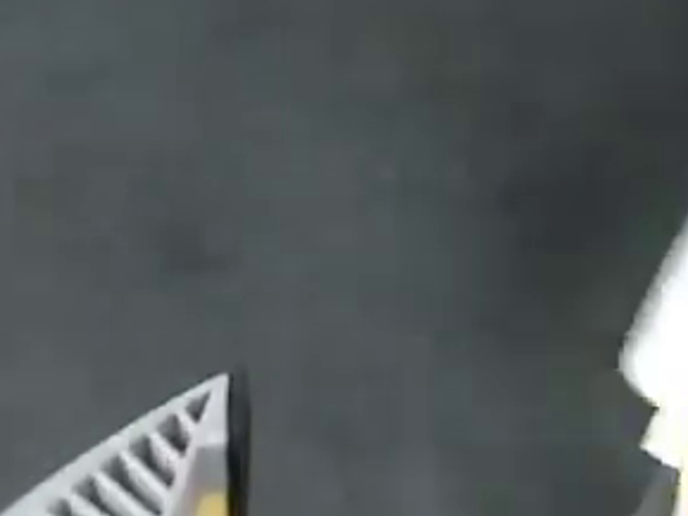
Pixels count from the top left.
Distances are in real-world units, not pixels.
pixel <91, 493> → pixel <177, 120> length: 103 mm.
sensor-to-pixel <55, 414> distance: 202 mm.
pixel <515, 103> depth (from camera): 186 mm.
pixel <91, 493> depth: 107 mm.
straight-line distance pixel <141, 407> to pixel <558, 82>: 95 mm.
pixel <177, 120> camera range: 197 mm.
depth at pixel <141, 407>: 199 mm.
